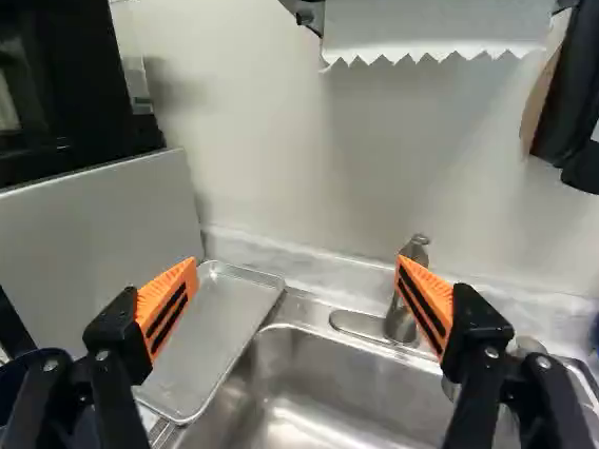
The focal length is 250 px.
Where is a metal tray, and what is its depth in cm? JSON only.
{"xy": [229, 307], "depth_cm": 55.7}
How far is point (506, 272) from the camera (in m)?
0.474
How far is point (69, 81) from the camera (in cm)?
36.6
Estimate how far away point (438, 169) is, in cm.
45.3
